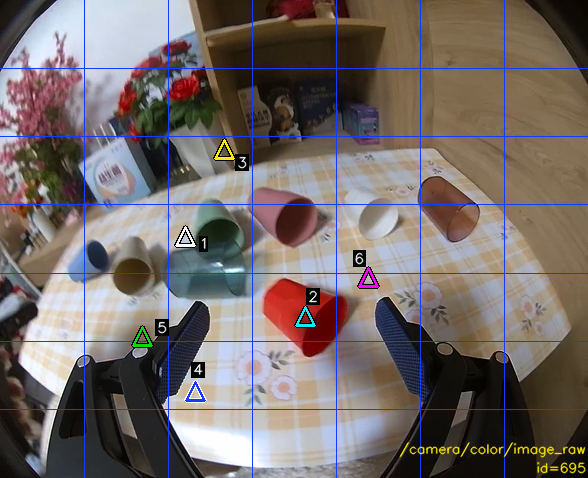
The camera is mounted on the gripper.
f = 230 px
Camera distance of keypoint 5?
about 25 cm
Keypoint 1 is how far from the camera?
about 40 cm
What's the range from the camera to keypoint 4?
about 19 cm
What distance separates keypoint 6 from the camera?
about 27 cm
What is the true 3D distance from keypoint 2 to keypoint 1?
about 31 cm
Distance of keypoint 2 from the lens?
about 18 cm
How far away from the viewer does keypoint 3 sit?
about 56 cm
